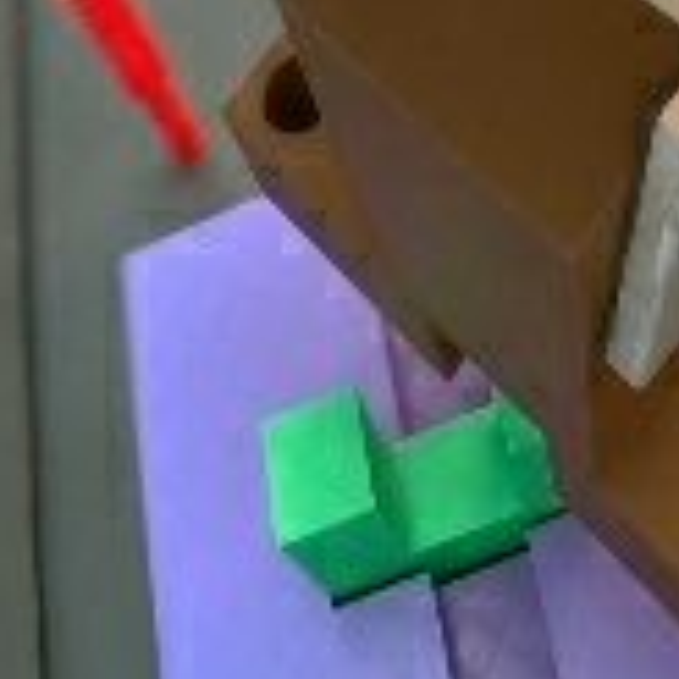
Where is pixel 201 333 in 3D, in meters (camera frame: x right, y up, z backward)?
(-0.053, 0.002, -0.346)

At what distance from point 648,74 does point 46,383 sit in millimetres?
356

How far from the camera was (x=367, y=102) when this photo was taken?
0.147m

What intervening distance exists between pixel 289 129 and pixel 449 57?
128mm

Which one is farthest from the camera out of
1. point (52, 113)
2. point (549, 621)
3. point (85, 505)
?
point (52, 113)

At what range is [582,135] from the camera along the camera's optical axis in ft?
0.407

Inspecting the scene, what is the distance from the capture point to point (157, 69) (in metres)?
0.398

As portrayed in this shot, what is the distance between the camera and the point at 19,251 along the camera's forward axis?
0.446 meters

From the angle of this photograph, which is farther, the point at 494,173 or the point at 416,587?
the point at 416,587

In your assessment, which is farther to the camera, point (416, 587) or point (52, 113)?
point (52, 113)

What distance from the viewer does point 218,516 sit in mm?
320

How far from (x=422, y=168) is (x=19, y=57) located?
413mm

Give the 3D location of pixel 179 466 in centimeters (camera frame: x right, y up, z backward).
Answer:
(-5.9, -3.6, -33.1)

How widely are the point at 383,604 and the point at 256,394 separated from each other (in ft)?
0.258

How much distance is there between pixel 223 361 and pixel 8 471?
124mm

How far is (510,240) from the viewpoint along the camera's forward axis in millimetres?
132

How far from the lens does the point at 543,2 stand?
0.134 meters

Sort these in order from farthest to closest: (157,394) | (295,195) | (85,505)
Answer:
(85,505), (157,394), (295,195)

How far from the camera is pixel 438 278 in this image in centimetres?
18.0

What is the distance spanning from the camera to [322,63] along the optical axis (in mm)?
153

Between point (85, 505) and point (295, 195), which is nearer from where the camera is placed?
point (295, 195)

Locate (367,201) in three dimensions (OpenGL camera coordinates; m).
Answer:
(0.006, 0.022, -0.188)

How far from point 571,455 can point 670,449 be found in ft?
0.073
